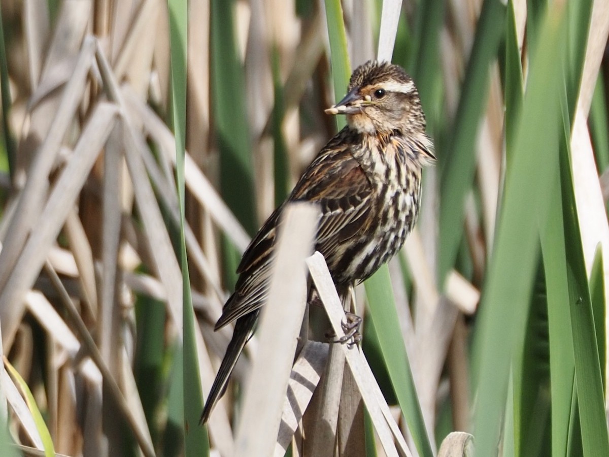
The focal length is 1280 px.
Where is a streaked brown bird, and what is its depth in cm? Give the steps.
Position in the image: (344, 200)
Opposite edges: (201, 419), (417, 92)
Size in pixels = √((417 − 201)² + (419 − 92)²) = 392 px
True size ≈ 16.7 cm
Depth = focal length × true size / size in pixels = 1280 × 16.7 / 392 = 54.5 cm
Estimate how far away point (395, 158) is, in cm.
55.9
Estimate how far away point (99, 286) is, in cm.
54.8
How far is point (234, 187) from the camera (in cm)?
54.0
